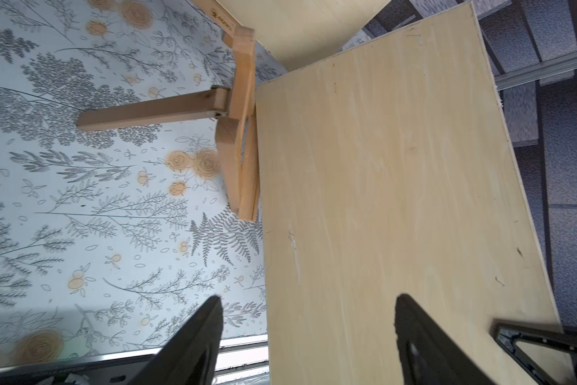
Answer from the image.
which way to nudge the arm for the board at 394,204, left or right Right
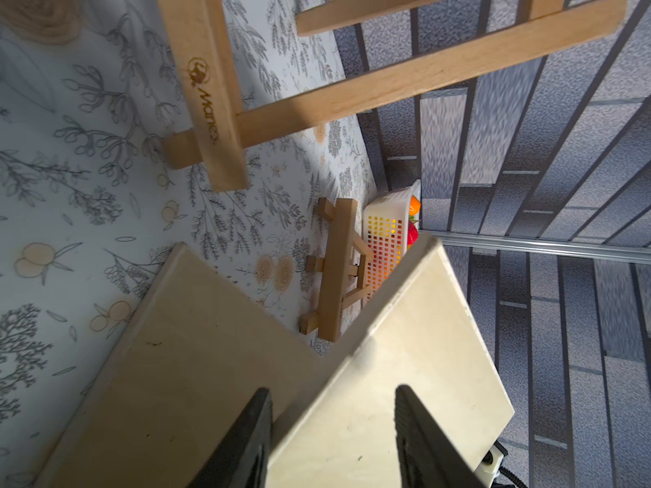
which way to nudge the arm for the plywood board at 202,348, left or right Left
